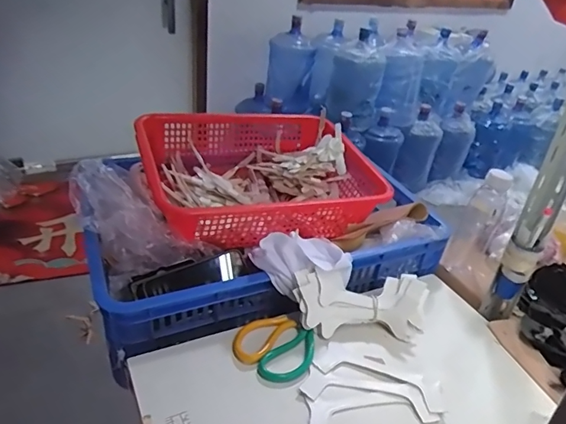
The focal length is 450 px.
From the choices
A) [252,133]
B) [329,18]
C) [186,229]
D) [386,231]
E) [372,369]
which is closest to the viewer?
[372,369]

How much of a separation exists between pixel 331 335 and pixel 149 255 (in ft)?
0.957

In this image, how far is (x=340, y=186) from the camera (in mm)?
919

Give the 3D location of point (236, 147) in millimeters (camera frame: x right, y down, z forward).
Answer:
(-98, -137, 958)

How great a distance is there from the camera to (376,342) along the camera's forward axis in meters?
0.648

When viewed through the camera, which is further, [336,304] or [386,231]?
[386,231]

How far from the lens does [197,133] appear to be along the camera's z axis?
0.901 meters

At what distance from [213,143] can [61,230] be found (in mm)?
1286

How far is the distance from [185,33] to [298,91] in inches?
26.62

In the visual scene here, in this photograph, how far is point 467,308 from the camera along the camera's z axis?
2.364ft

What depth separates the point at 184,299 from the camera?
2.005 feet

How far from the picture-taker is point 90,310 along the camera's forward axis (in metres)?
1.559

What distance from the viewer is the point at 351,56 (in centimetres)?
206.1

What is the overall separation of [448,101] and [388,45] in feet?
1.577

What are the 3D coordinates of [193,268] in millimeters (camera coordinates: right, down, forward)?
(-135, 86, 685)

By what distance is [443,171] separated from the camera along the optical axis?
2.565 m

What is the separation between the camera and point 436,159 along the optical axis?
248.6cm

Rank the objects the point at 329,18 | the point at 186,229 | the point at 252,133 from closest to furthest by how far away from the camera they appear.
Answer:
the point at 186,229 < the point at 252,133 < the point at 329,18

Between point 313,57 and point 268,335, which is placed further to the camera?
point 313,57

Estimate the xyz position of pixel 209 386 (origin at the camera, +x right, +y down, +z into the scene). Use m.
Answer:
(-0.089, 0.213, 0.552)

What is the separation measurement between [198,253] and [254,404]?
26.1cm

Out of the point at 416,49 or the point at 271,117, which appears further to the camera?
the point at 416,49

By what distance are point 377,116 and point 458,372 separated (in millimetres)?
1780
